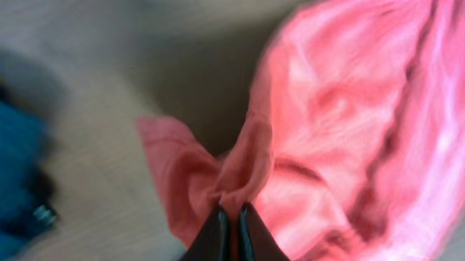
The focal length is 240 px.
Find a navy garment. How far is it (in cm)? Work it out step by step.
Position in the image: (26, 213)
Edge pixels: (27, 114), (27, 243)
Size in pixels = 243 - 114 = 129 px
Actual size ≈ 10.9 cm
Distance = focal length × actual size / size in pixels = 240 × 10.9 / 129 = 20.3 cm
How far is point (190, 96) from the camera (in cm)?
26.1
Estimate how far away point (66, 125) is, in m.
0.253
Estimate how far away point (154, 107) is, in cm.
25.9
